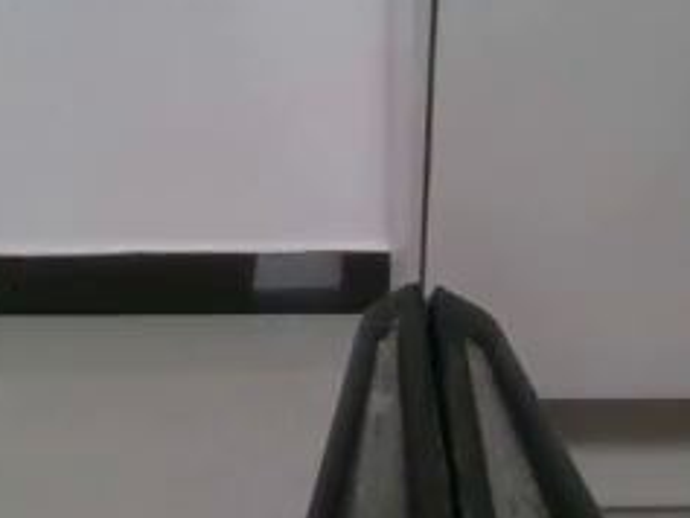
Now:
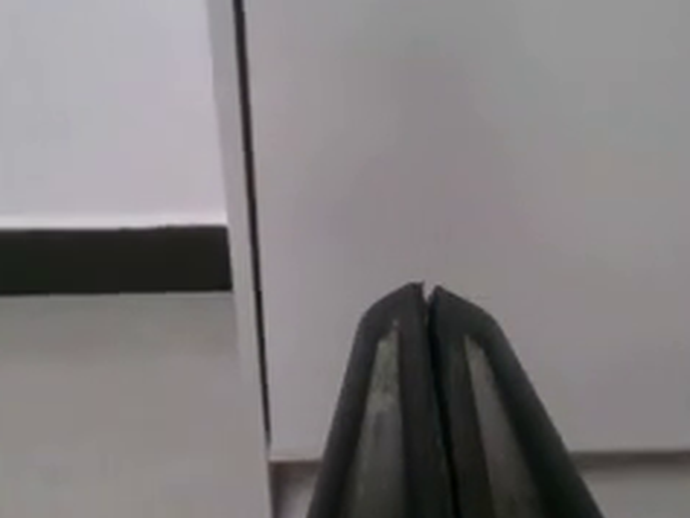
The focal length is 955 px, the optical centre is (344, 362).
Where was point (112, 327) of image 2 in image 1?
[269, 335]
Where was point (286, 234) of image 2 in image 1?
[463, 184]
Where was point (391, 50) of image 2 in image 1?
[549, 39]
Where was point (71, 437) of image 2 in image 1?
[240, 417]
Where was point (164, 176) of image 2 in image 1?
[321, 206]
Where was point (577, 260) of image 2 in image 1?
[677, 210]
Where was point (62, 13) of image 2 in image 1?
[256, 70]
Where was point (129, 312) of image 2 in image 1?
[283, 325]
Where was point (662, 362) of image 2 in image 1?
out of view
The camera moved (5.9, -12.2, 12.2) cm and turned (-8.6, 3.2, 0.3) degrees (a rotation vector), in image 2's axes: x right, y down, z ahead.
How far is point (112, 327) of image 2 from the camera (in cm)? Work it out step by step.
Same point in image 1: (269, 335)
Lens distortion: small
Corrected for the turn = (269, 335) rotated by (8.6, -3.2, -0.3) degrees = (213, 190)
Parallax in y = 190 - 327 = -137 px
Pixels from centre = 190 - 362 = -172 px
Depth = (focal length * move down - pixels from centre * move ahead) / parallax = (955 * (-12.2) - (-172) * 12.2) / (-137) = (-11651 - (-2098.4)) / (-137) = -9552.6 / (-137) = 69.7 cm
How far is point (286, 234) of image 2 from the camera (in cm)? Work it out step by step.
Same point in image 1: (463, 184)
Lens distortion: small
Corrected for the turn = (463, 184) rotated by (8.6, -3.2, -0.3) degrees = (411, 31)
Parallax in y = 31 - 234 = -203 px
Pixels from centre = 31 - 362 = -331 px
Depth = (focal length * move down - pixels from centre * move ahead) / parallax = (955 * (-12.2) - (-331) * 12.2) / (-203) = (-11651 - (-4038.2)) / (-203) = -7612.8 / (-203) = 37.5 cm
